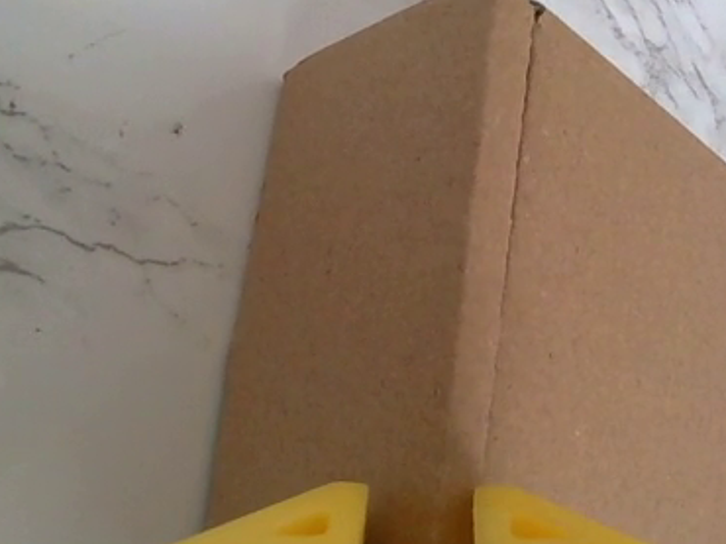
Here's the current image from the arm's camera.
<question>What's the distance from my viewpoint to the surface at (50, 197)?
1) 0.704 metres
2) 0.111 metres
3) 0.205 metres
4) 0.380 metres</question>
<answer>2)</answer>
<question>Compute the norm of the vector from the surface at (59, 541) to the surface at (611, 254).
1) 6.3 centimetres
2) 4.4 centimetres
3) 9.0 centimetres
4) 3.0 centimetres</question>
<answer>3)</answer>
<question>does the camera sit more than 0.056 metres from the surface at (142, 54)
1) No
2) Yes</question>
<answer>2)</answer>
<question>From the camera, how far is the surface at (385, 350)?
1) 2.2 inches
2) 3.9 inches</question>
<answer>2)</answer>
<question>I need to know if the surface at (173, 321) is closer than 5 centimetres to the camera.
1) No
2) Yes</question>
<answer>1)</answer>
